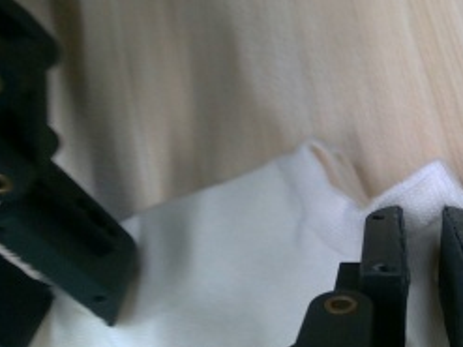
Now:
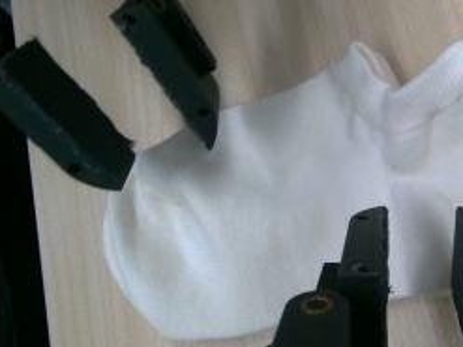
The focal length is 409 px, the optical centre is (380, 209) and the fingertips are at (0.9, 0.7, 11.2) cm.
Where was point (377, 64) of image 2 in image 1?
[336, 169]
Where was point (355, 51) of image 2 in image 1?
[307, 152]
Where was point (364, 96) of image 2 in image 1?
[317, 207]
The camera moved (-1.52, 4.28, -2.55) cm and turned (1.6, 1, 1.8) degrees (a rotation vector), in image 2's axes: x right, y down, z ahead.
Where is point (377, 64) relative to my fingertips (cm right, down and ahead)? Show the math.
In image 1: (336, 169)
Lens distortion: small
With the camera's turn undone = (336, 169) rotated by (-1.6, -1, -1.8) degrees = (328, 182)
Parallax in y = 182 - 64 = 118 px
Pixels from centre = 182 - 209 = -27 px
Depth = (focal length * move down - pixels from centre * move ahead) / parallax = (409 * 4.28 - (-27) * (-2.55)) / 118 = (1750.52 - 68.85) / 118 = 1681.67 / 118 = 14.3 cm
Right of the camera = (x - centre x) * depth / focal length = (377 - 380) * 14.3 / 409 = -0.1 cm
Down from the camera = (y - centre y) * depth / focal length = (64 - 209) * 14.3 / 409 = -5.1 cm
From the fingertips = (right, down, depth) - fingertips = (-0.1, -5.1, 14.3) - (0.9, 0.7, 11.2) = (-1.0, -5.8, 3.1) cm
If I closed now, would that point be between the fingertips? no
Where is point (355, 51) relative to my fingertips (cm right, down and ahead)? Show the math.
In image 1: (307, 152)
Lens distortion: small
With the camera's turn undone = (307, 152) rotated by (-1.6, -1, -1.8) degrees = (298, 166)
Parallax in y = 166 - 51 = 115 px
Pixels from centre = 166 - 209 = -43 px
Depth = (focal length * move down - pixels from centre * move ahead) / parallax = (409 * 4.28 - (-43) * (-2.55)) / 115 = (1750.52 - 109.65) / 115 = 1640.87 / 115 = 14.3 cm
Right of the camera = (x - centre x) * depth / focal length = (355 - 380) * 14.3 / 409 = -0.9 cm
Down from the camera = (y - centre y) * depth / focal length = (51 - 209) * 14.3 / 409 = -5.5 cm
From the fingertips = (right, down, depth) - fingertips = (-0.9, -5.5, 14.3) - (0.9, 0.7, 11.2) = (-1.8, -6.2, 3.1) cm
If I closed now, would that point be between the fingertips? no
